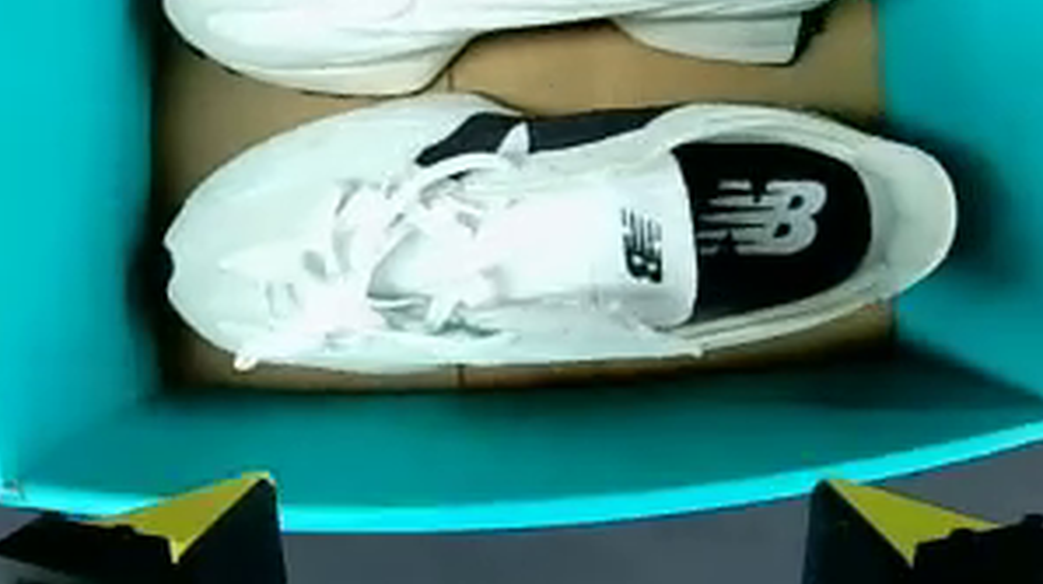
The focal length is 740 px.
Prompt: If a text caption were centered exactly between the insole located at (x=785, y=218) and the shoe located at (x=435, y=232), on which side of the caption would the insole be: right or left?
Response: Right

Prompt: Someone faces the lens and wants the shoe. Starting from the insole, which way should they reach, their right or left?
Response: Right

